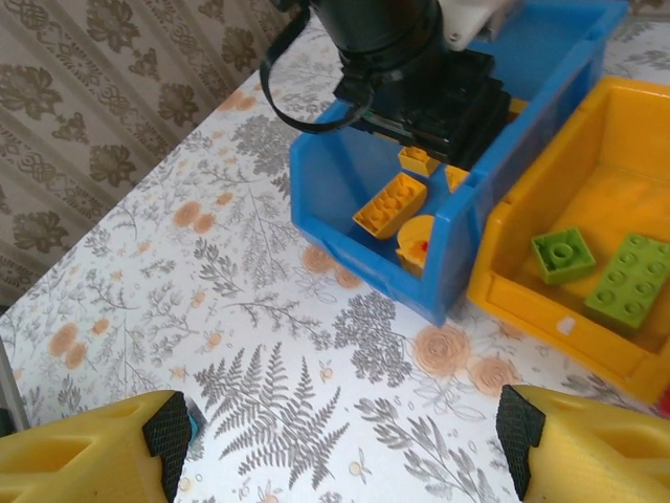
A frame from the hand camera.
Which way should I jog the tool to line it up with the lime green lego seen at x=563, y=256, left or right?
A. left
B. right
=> B
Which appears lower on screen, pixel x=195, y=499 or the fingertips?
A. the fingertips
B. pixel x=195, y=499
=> B
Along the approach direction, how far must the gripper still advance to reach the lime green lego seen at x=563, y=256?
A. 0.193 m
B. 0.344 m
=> A
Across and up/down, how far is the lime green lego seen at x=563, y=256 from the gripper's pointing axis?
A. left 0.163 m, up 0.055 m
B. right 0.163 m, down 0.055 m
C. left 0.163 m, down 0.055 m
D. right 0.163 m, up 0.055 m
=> B
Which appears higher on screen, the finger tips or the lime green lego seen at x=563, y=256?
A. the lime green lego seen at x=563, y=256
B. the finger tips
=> A
